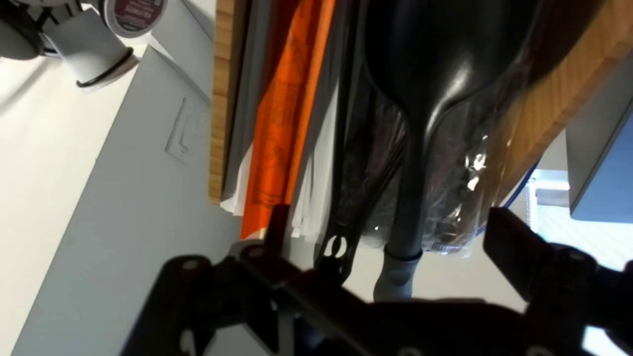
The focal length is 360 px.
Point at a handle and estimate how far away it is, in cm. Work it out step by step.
Position in the image: (394, 283)
Edges: (381, 271), (412, 279)
Apparent span = √((412 − 381)² + (279 − 271)²) = 32 px
Real span ≈ 2.1 cm
Distance = focal length × real span ÷ apparent span = 360 × 2.1 ÷ 32 = 23.6 cm
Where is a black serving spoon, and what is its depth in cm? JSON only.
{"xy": [445, 45], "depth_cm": 14.5}
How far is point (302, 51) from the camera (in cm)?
17.5
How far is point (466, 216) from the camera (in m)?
0.214
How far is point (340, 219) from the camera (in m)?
0.224
